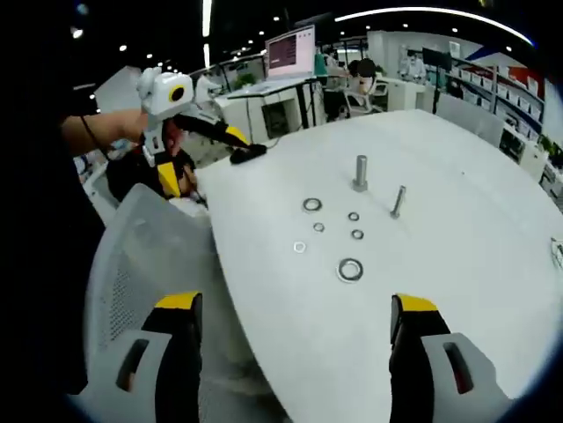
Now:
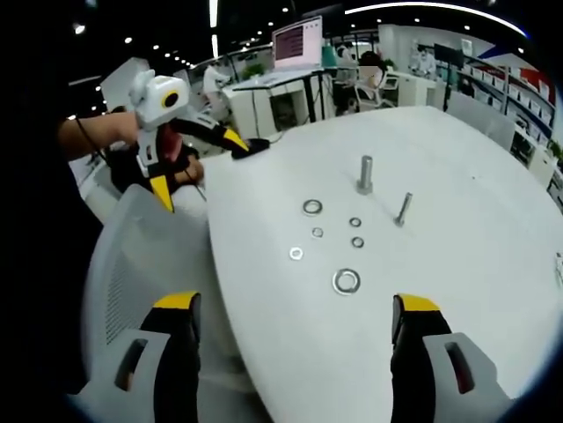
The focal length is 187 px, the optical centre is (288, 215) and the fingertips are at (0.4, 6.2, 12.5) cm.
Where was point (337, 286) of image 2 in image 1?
[341, 274]
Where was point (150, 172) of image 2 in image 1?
[157, 161]
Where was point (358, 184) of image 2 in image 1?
[354, 182]
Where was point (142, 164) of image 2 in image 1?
[149, 153]
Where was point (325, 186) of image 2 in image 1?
[322, 185]
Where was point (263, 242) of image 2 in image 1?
[266, 238]
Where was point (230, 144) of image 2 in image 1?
[233, 140]
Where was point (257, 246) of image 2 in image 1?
[260, 242]
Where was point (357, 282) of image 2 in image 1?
[360, 270]
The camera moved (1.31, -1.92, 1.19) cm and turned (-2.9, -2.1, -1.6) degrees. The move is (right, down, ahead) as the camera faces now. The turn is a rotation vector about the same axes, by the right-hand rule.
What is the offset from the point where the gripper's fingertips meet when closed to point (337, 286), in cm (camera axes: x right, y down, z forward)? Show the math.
Match in image 1: (341, 274)
Lens distortion: small
Without the rotation = (341, 274) rotated by (2.9, 2.1, 1.6) degrees = (346, 266)
Shift in y = 266 - 286 = -20 px
Pixels from centre = 266 - 215 = 51 px
Depth = (focal length * move down - pixels from centre * move ahead) / shift = (187 * (-1.92) - 51 * 1.19) / (-20) = (-359.04 - 60.69) / (-20) = -419.73 / (-20) = 21.0 cm
Right of the camera ~ 6.0 cm
Down from the camera ~ 8.6 cm
From the fingertips = (right, down, depth) - fingertips = (6.0, 8.6, 21.0) - (0.4, 6.2, 12.5) = (5.6, 2.4, 8.5) cm
Between the fingers? no
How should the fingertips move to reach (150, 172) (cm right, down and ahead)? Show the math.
Match in image 1: (157, 161)
Lens distortion: too large to triangulate
Estimated depth ~ 18.5 cm
Right of the camera ~ -17.4 cm
Down from the camera ~ -5.5 cm
From the fingertips = (right, down, depth) - fingertips = (-17.4, -5.5, 18.5) - (0.4, 6.2, 12.5) = (-17.8, -11.7, 6.0) cm
Between the fingers? no
